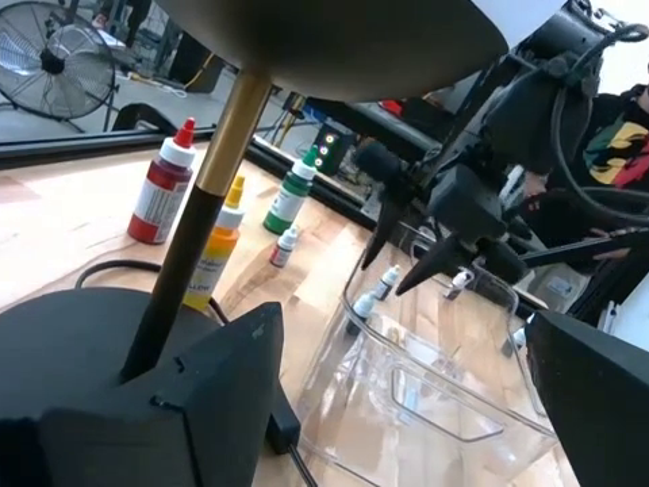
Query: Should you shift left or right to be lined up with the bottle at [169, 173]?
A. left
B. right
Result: A
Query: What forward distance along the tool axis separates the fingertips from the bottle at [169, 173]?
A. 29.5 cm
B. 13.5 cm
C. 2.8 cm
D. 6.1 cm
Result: A
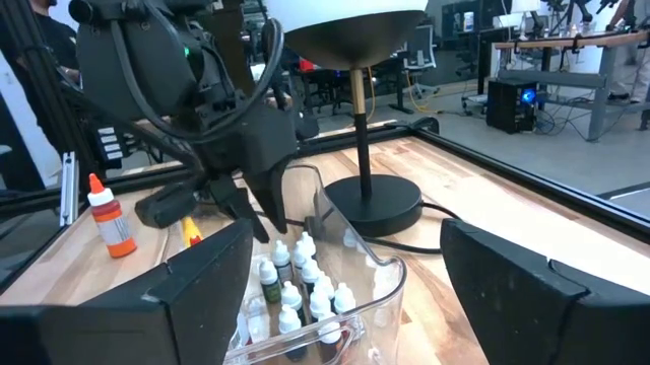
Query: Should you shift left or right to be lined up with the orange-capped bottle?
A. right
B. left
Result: B
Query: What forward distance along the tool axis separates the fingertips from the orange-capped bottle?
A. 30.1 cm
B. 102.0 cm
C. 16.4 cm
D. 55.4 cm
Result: A
